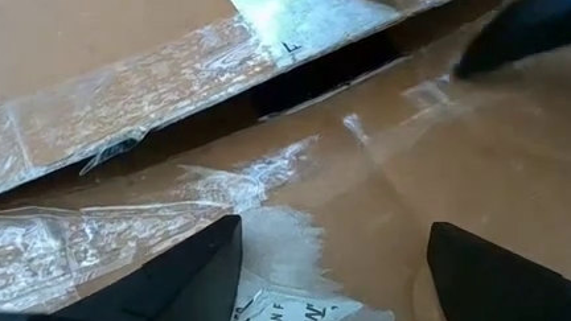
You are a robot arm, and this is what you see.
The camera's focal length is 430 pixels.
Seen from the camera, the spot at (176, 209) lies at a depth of 11.3 cm.
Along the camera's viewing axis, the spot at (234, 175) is 11.6 cm out.
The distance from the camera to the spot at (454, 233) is 9.4 cm.
